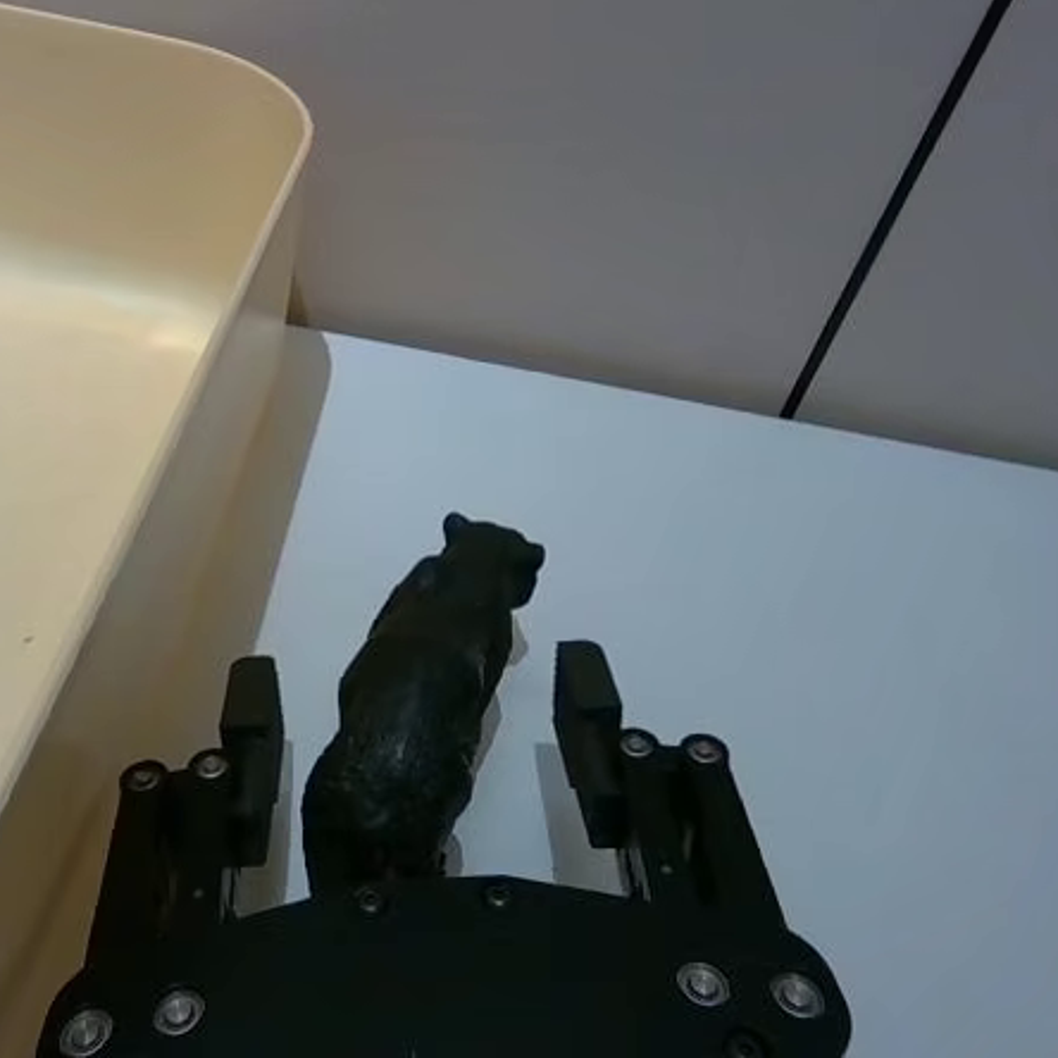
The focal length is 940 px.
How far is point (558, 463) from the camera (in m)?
0.268
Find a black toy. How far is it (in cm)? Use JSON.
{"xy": [420, 687], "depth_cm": 15.5}
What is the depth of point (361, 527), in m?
0.242
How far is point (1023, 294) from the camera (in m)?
0.278
